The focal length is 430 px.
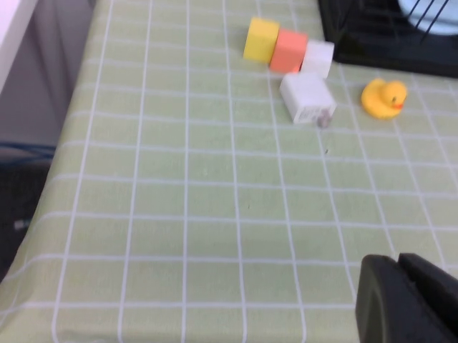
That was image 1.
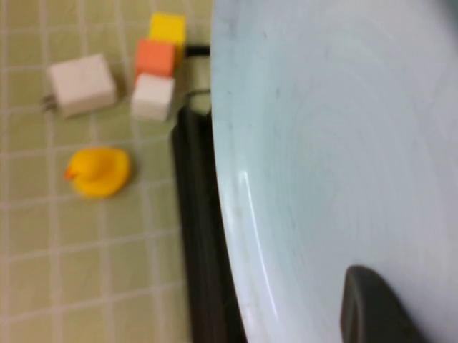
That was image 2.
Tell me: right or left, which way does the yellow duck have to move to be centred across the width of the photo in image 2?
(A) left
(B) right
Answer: (B) right
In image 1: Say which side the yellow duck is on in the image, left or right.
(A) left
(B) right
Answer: (B) right
